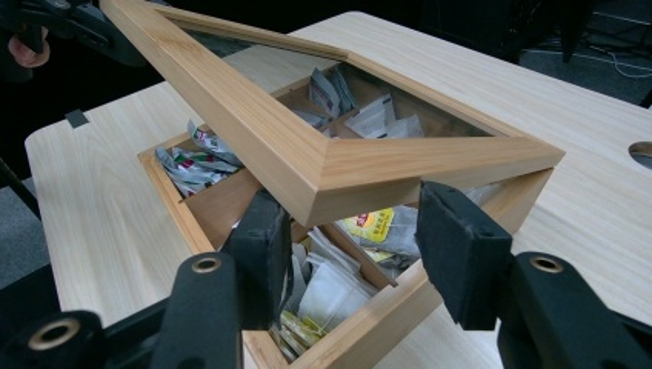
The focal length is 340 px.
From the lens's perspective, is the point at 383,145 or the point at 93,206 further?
the point at 93,206

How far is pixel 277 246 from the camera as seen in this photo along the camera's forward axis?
0.075 m

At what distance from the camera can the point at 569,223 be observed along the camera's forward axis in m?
0.287

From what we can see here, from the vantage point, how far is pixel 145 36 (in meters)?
0.165

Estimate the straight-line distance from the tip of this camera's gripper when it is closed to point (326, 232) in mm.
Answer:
107

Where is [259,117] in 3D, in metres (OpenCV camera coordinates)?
(-0.020, -0.020, 0.101)

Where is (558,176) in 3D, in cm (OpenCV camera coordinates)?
(23.0, -0.8, 32.6)

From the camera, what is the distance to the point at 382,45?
553 mm

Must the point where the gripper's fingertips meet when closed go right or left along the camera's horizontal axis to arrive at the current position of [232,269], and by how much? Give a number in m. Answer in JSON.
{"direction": "left", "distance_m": 0.027}

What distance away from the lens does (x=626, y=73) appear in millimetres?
1567

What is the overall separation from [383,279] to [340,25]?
0.564m

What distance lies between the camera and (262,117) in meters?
0.102

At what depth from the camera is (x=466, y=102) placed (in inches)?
16.72

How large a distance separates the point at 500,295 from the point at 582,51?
88.54 inches

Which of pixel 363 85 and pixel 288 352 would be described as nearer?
pixel 288 352

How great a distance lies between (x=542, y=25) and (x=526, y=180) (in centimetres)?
191.5

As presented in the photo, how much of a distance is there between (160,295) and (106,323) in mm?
41

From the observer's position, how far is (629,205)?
0.296 metres

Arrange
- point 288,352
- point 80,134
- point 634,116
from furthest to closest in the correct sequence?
point 80,134 > point 634,116 > point 288,352

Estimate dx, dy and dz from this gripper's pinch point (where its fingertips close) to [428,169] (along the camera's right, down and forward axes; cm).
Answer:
(2.4, -1.1, -0.5)

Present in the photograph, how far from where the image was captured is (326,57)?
0.347m

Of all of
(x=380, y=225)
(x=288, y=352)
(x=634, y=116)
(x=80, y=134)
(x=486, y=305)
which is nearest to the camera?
(x=486, y=305)

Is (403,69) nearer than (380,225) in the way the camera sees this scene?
No

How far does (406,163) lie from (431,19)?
75.60 inches

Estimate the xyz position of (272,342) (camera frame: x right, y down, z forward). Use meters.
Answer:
(-0.026, 0.078, 0.164)

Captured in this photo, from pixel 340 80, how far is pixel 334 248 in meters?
0.180

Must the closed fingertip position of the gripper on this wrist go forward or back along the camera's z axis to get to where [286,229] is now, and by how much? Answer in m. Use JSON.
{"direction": "back", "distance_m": 0.028}
